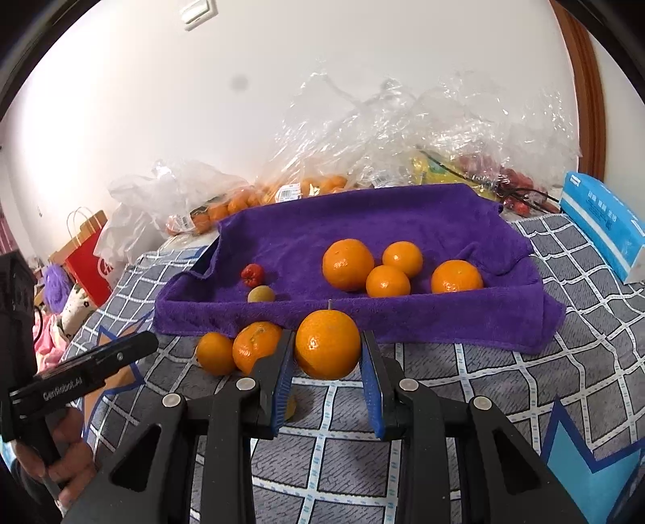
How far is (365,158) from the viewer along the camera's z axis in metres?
0.361

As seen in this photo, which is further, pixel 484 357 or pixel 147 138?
pixel 147 138

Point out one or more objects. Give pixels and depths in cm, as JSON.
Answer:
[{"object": "stemmed orange", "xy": [327, 343], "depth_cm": 10.0}, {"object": "purple towel", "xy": [403, 217], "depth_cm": 29.9}]

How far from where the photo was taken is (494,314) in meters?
0.134

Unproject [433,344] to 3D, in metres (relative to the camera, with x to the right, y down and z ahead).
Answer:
(0.073, 0.048, 0.156)

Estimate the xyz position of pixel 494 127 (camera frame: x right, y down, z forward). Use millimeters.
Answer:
(218, -193, 227)

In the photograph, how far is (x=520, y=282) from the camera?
147 millimetres

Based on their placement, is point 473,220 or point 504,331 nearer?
point 504,331

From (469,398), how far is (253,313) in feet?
0.513

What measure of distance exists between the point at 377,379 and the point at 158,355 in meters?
0.219

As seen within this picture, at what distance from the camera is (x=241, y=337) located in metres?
0.162

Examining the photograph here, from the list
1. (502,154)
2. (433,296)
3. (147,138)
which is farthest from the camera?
(147,138)

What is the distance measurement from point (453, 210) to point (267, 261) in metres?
0.233

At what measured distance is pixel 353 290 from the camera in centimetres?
20.6

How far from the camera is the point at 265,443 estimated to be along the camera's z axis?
0.123m

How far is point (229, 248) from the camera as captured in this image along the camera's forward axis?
290mm

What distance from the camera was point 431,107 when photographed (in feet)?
0.854

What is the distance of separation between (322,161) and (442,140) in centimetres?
19.5
